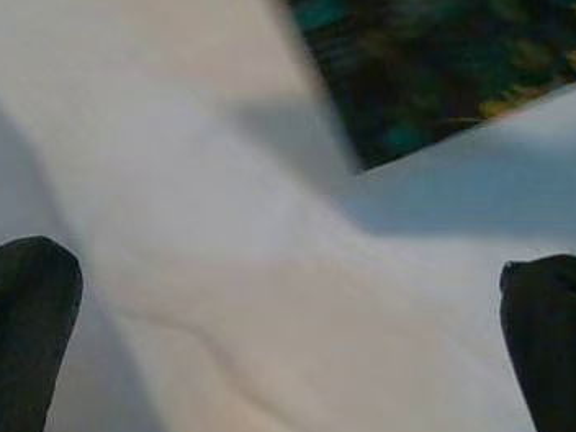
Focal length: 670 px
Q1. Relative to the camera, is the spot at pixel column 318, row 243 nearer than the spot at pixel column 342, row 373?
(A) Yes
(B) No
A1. (B)

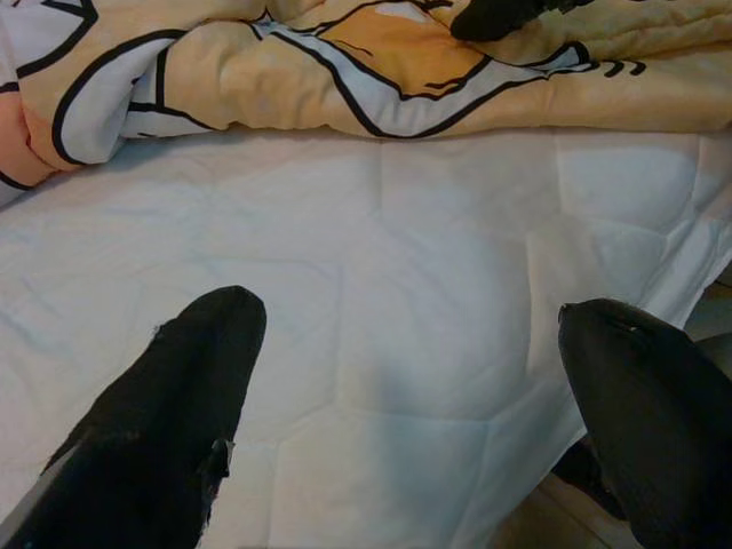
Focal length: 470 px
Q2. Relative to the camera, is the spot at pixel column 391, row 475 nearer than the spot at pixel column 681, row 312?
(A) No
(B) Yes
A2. (B)

